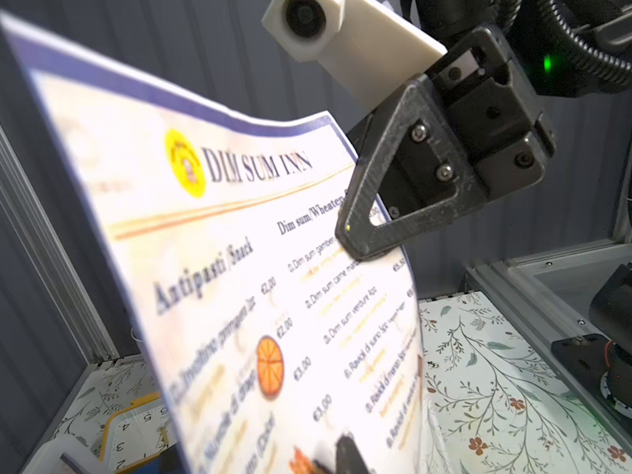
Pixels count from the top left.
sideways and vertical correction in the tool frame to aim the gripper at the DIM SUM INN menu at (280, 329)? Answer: 5 millimeters left / 25 millimeters up.
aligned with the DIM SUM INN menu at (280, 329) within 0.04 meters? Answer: Yep.
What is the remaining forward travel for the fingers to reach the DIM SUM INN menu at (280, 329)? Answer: About 17 millimeters.
